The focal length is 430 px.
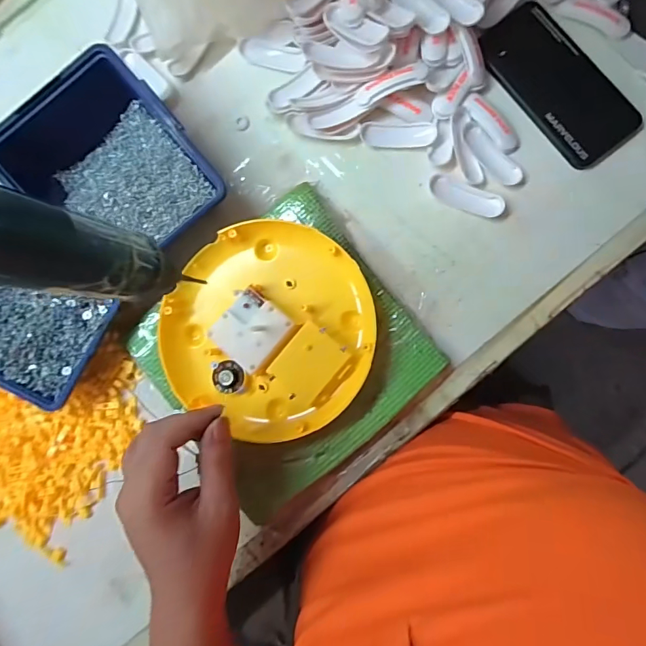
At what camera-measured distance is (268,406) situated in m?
0.398

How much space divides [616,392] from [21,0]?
1.294 m

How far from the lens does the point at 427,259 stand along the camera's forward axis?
39.1 centimetres

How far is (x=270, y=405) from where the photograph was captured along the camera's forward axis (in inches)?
15.67

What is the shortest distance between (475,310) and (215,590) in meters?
0.298

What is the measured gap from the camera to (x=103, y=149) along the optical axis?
1.434 ft

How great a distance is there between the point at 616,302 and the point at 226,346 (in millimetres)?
851

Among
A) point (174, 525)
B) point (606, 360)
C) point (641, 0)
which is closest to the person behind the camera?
point (174, 525)

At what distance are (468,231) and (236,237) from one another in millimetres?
212

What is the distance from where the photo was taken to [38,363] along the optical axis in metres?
0.415

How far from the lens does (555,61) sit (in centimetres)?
36.4

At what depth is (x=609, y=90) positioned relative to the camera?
0.358m

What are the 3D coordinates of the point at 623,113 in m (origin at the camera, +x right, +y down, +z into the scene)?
(0.278, -0.193, 0.355)

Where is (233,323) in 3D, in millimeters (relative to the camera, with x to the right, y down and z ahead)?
(-72, -1, 373)

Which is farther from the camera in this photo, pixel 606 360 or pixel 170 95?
pixel 606 360

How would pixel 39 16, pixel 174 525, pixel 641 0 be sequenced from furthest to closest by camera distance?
pixel 39 16 > pixel 641 0 > pixel 174 525

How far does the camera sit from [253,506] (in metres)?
0.403

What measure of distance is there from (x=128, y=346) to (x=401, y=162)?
31.3 cm

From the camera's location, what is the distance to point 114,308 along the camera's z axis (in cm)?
40.5

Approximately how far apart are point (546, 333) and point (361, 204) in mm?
822

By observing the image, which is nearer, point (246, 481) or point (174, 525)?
point (174, 525)

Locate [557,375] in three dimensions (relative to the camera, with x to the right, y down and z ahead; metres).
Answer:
(0.594, 0.129, 1.037)

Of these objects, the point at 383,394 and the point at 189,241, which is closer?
the point at 383,394
